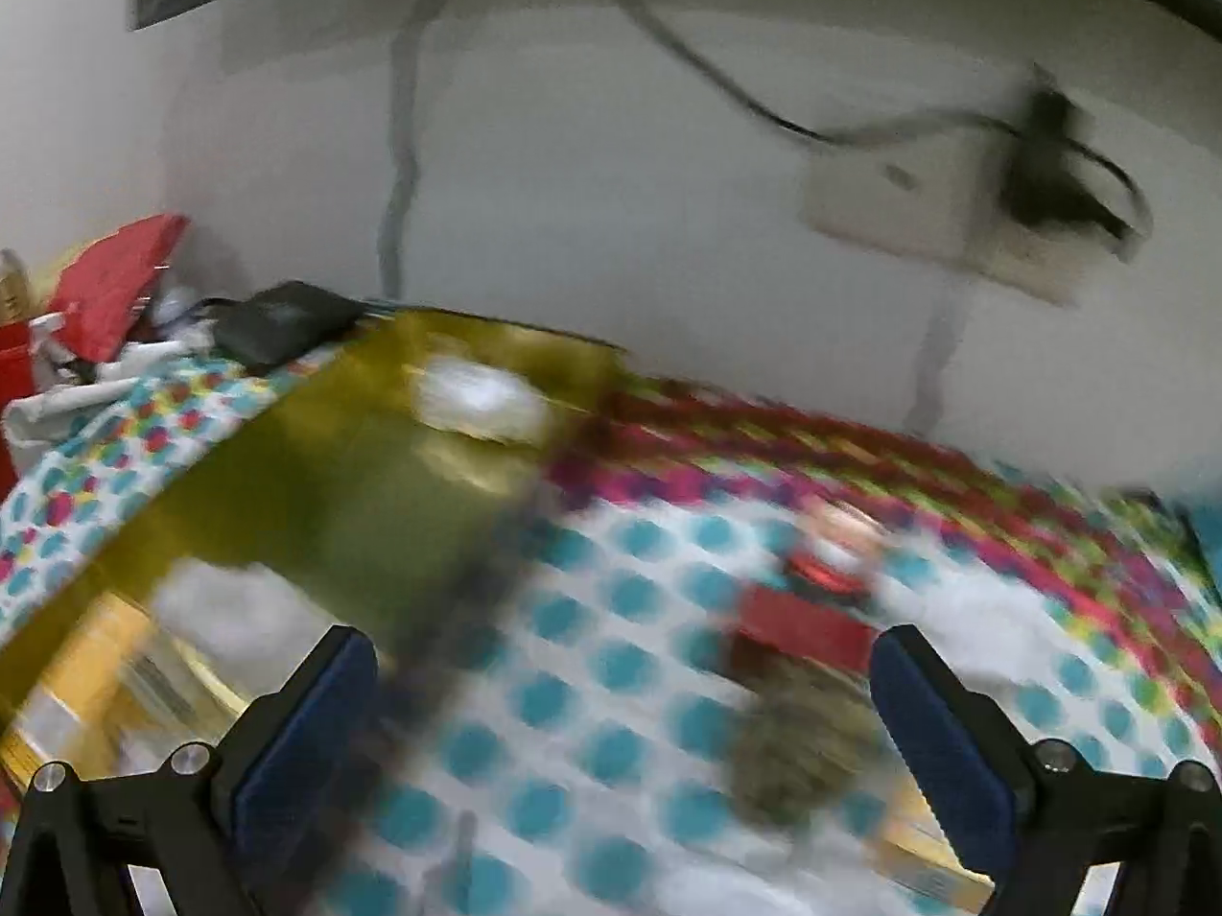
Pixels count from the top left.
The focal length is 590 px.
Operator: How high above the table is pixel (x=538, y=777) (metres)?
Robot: Its height is 0.000 m.
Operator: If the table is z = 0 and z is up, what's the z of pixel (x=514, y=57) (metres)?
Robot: It's 0.208 m up.
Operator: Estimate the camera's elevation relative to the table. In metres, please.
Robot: The camera is at 0.203 m.
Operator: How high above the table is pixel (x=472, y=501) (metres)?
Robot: Its height is 0.000 m.
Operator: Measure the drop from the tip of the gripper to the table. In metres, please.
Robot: I'd estimate 0.094 m.
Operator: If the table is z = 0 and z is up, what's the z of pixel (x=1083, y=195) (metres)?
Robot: It's 0.185 m up.
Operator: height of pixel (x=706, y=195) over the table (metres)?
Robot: It's 0.125 m up.
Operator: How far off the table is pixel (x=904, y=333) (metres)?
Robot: It's 0.065 m up.
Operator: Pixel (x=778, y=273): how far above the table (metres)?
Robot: Its height is 0.084 m.
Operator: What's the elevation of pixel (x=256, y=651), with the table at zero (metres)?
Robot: It's 0.042 m up.
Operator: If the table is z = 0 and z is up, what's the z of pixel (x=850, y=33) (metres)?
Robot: It's 0.236 m up.
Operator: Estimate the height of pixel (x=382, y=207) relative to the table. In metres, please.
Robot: It's 0.099 m up.
